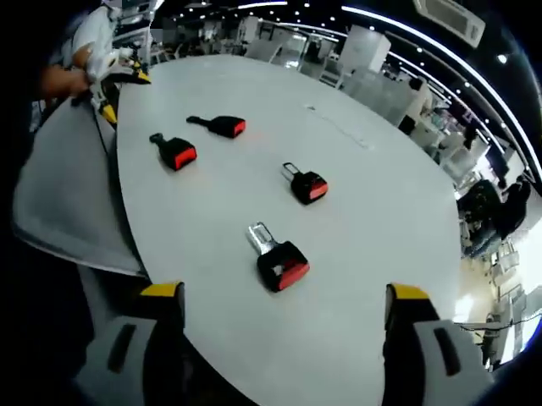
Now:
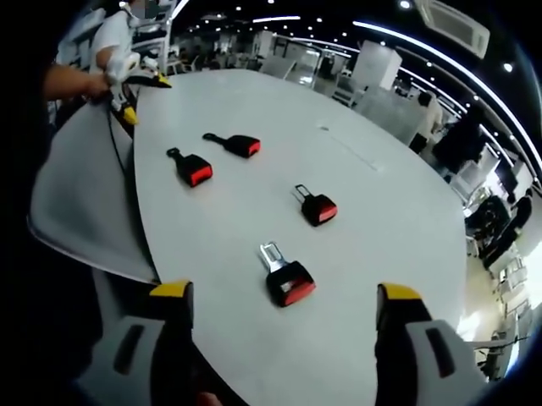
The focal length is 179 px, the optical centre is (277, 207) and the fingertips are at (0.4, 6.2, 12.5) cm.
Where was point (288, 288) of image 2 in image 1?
[281, 270]
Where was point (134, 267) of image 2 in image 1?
[120, 260]
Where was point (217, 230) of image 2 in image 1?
[203, 214]
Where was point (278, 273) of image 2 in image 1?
[269, 255]
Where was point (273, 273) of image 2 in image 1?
[263, 256]
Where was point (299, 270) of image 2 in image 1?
[291, 251]
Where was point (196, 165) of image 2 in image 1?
[179, 148]
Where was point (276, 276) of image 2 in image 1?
[267, 258]
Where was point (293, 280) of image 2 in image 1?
[286, 262]
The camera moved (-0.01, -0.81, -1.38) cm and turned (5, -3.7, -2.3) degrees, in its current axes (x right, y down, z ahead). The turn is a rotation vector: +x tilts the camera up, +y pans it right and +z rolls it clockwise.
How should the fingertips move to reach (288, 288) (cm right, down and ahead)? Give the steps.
Match in image 1: (281, 270)
Lens distortion: small
Corrected for the turn = (281, 270) rotated by (-5, 3.7, 2.3) degrees = (290, 289)
Parallax in x = 290 − 288 = 2 px, too small to triangulate
Depth ≈ 19.5 cm
Right of the camera ≈ 1.3 cm
Down from the camera ≈ 9.4 cm
From the fingertips = (right, down, depth) − fingertips = (1.3, 9.4, 19.5) − (0.4, 6.2, 12.5) = (0.9, 3.2, 7.0) cm
Would closing now pinch that exact spot? no
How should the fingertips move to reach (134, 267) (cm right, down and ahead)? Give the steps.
Match in image 1: (120, 260)
Lens distortion: too large to triangulate
Depth ≈ 17.3 cm
Right of the camera ≈ -19.2 cm
Down from the camera ≈ 8.1 cm
From the fingertips = (right, down, depth) − fingertips = (-19.2, 8.1, 17.3) − (0.4, 6.2, 12.5) = (-19.6, 1.9, 4.8) cm
Would closing now pinch that exact spot? no
